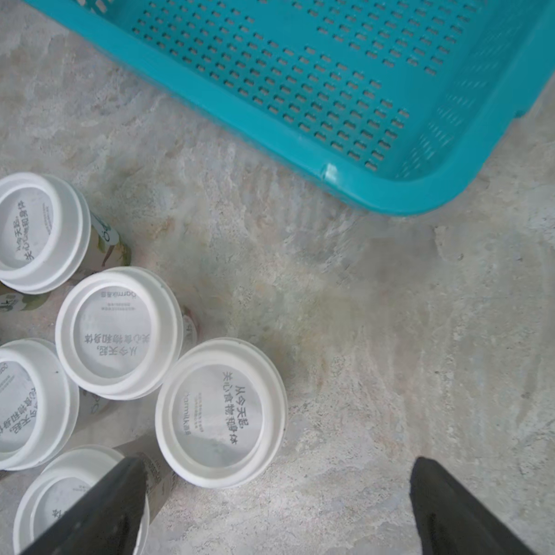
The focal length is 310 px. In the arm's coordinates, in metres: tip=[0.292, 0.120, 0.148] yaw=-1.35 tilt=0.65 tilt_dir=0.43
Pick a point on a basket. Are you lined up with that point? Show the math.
Basket: pixel (381, 93)
Going straight down, the gripper lands at: (309, 398)
Gap right in the image ≈ 0.060 m
Gap up in the image ≈ 0.219 m
Image right, in the arm's axes = (cos(yaw), sin(yaw)) = (cos(-1.35), sin(-1.35)) = (0.219, -0.976)
Image up, in the arm's axes = (-sin(yaw), cos(yaw)) = (0.976, 0.219)
Move = gap right × image right + gap up × image up = 0.060 × (0.219, -0.976) + 0.219 × (0.976, 0.219) = (0.227, -0.011) m
New position = tip + move = (0.292, 0.120) + (0.227, -0.011) = (0.519, 0.109) m
Distance to move = √(0.227² + (-0.011)²) = 0.227 m
Lined up (within 0.02 m)? 0.227 ≥ 0.02, so no
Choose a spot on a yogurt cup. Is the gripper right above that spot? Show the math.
Yogurt cup: pixel (42, 243)
Going straight down, the gripper lands at: (309, 398)
Gap right in the image ≈ -0.159 m
Gap up in the image ≈ 0.093 m
Image right, in the arm's axes = (cos(yaw), sin(yaw)) = (cos(-1.35), sin(-1.35)) = (0.219, -0.976)
Image up, in the arm's axes = (-sin(yaw), cos(yaw)) = (0.976, 0.219)
Move = gap right × image right + gap up × image up = -0.159 × (0.219, -0.976) + 0.093 × (0.976, 0.219) = (0.056, 0.176) m
New position = tip + move = (0.292, 0.120) + (0.056, 0.176) = (0.348, 0.296) m
Distance to move = √(0.056² + 0.176²) = 0.185 m
Lined up (within 0.02 m)? 0.185 ≥ 0.02, so no
